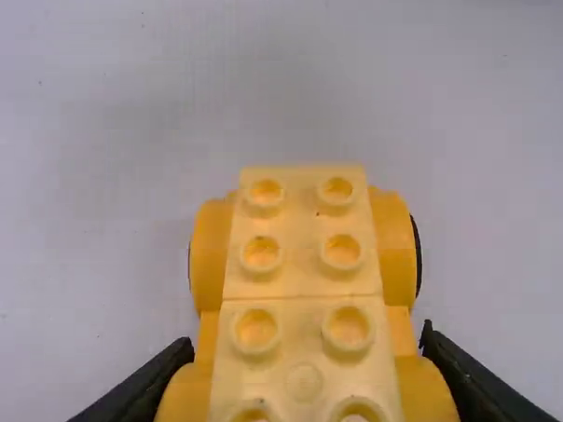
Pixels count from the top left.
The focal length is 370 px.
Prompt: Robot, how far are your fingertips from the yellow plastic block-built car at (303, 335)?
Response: 1.3 in

